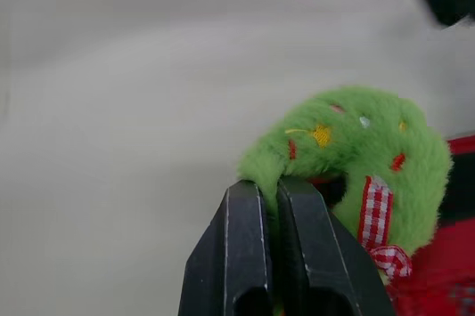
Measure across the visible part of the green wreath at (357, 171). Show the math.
Physical size ≈ 5.1 cm
Edges: (270, 129), (439, 212)
Apparent size = √((439 - 270)² + (212 - 129)²) = 188 px
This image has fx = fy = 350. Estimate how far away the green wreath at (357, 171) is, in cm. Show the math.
Distance from the camera = focal length · physical size / apparent size = 350 · 5.1 / 188 = 9.5 cm
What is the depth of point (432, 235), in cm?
9.6
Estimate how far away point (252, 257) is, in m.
0.06
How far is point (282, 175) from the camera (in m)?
0.10
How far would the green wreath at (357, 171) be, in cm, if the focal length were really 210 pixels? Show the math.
Distance from the camera = focal length · physical size / apparent size = 210 · 5.1 / 188 = 5.7 cm
